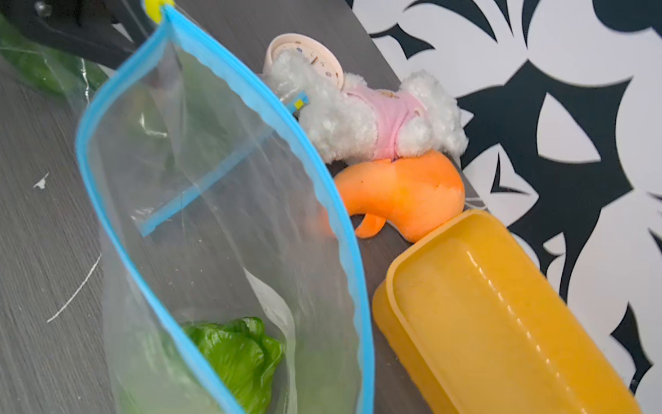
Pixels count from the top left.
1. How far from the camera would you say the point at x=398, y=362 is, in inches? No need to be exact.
About 17 inches
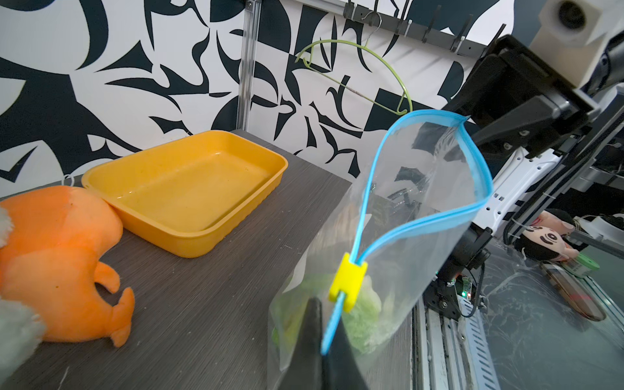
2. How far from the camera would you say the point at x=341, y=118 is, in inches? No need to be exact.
About 30 inches
